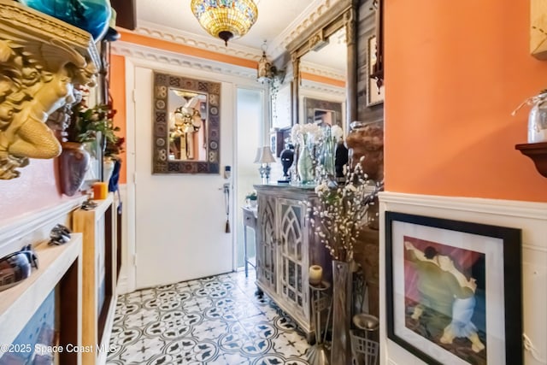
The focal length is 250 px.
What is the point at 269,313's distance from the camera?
2242mm

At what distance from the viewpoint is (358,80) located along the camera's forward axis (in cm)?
188

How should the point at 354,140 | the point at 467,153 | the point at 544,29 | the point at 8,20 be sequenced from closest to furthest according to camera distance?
1. the point at 8,20
2. the point at 544,29
3. the point at 467,153
4. the point at 354,140

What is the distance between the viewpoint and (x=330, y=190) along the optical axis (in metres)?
1.39

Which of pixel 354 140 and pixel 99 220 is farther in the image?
pixel 354 140

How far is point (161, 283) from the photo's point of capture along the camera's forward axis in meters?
2.79

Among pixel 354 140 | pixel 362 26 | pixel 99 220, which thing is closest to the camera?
pixel 99 220

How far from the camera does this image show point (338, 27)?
80.4 inches

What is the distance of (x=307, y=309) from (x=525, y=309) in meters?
1.31

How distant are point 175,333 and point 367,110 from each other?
7.28 ft

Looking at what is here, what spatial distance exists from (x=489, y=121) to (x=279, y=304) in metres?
1.87

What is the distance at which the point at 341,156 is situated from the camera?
180cm

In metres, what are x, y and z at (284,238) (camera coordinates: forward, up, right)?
(1.99, -0.44, 0.08)

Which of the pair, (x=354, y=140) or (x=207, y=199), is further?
(x=207, y=199)

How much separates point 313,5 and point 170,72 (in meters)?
1.63

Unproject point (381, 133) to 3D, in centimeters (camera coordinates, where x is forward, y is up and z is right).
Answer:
(141, 27, 61)

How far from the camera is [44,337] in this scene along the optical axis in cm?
56

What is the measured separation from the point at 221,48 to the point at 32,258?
3019mm

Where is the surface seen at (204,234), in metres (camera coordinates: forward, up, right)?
(3.01, -0.62, -0.82)

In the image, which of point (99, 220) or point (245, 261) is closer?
point (99, 220)

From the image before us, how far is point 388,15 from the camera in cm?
99

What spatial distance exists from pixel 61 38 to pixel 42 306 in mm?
533

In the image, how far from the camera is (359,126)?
151 cm
